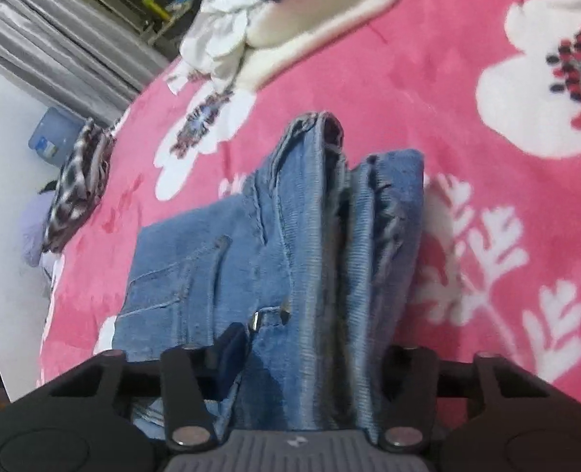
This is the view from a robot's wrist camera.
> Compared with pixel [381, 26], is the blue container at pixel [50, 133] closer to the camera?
no
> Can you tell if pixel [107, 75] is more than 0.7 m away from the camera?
yes
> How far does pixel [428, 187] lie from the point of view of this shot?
About 0.194 m.
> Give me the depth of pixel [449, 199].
It's 0.182 m away.
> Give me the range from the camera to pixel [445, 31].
Approximately 0.254 m.
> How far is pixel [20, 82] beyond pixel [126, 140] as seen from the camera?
Approximately 0.676 m.
